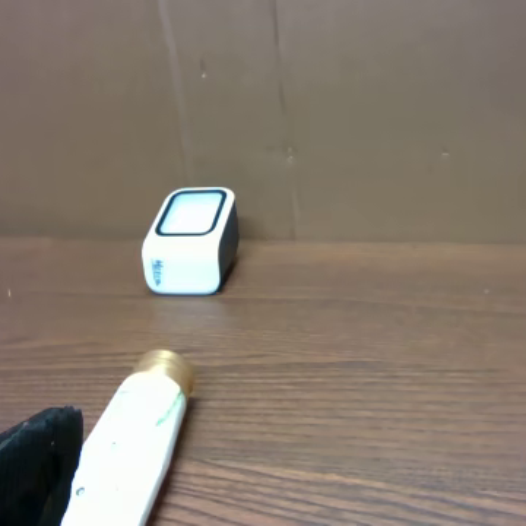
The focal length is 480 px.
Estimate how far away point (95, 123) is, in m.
0.665
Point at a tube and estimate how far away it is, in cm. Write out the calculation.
Pixel: (135, 447)
Endpoints: (93, 431), (172, 455)
Span in the image = √((172 − 93)² + (455 − 431)²) = 83 px
Real span ≈ 5.5 cm
Depth = focal length × real span ÷ span in the image = 480 × 5.5 ÷ 83 = 31.8 cm
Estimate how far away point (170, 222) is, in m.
0.552
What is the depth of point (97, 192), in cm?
71.5
